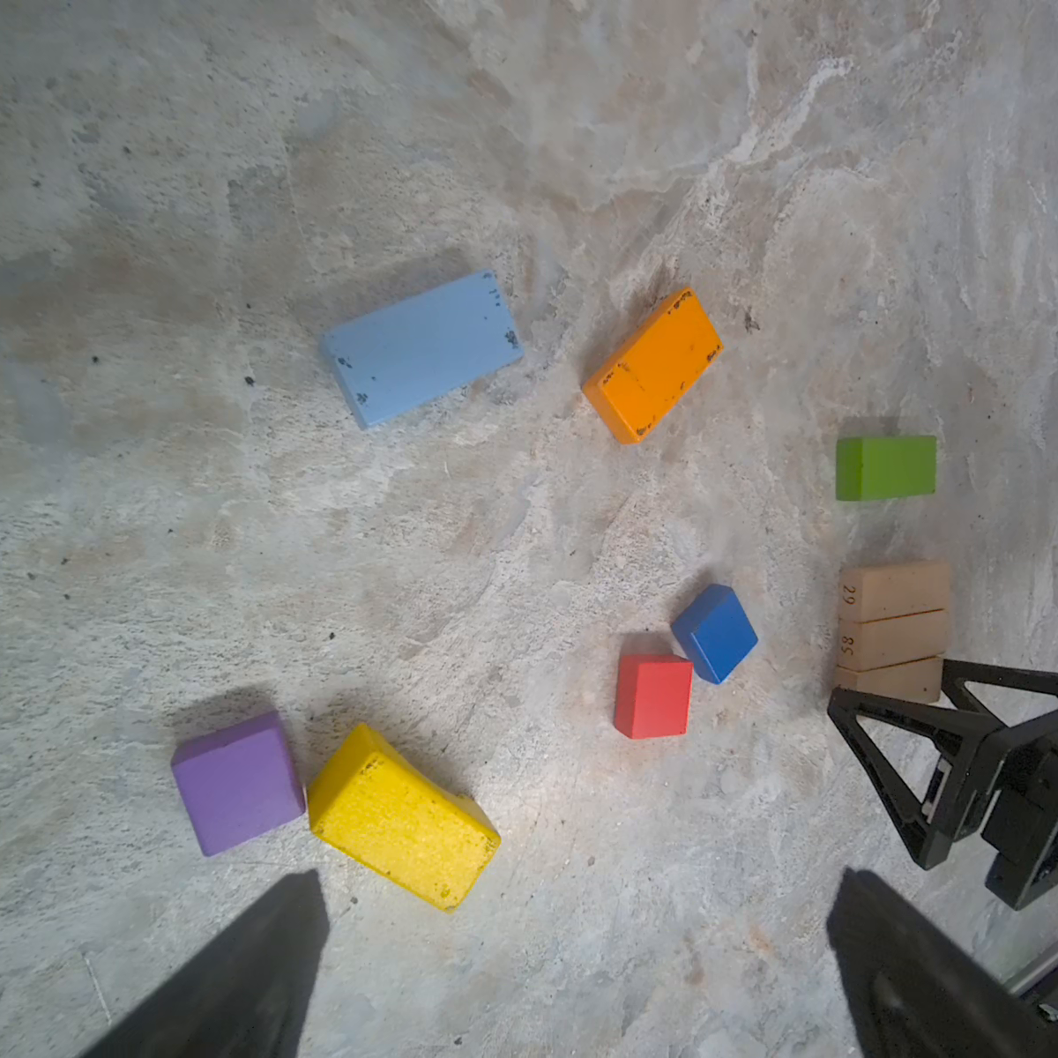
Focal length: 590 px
- Which way would you flick the green brick @ 888,468, right or left from the camera's view, to shrink its gap to the blue wooden cube @ 406,354?
1. left
2. right
- 1. left
- Someone named the side of the yellow brick @ 406,828 that the green brick @ 888,468 is on and got it right. Which side did they name, left or right?
1. left
2. right
- 2. right
- Would `dist(the blue wooden cube @ 406,354) > dist(the green brick @ 888,468)` evaluate to true, with dist measured from the camera?
1. no
2. yes
- 1. no
